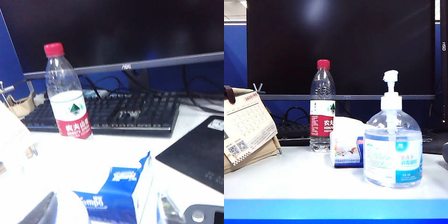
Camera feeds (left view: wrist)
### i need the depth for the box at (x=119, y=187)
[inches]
Close to 10.5 in.

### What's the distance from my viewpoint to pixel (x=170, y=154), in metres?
Roughly 0.393 m from the viewpoint.

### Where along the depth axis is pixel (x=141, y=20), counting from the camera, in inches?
The depth is 17.8 in.

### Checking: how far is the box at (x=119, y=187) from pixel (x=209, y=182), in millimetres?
That's roughly 147 mm.

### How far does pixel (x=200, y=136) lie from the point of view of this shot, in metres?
Approximately 0.423 m.

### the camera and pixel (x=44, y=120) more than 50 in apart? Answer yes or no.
no

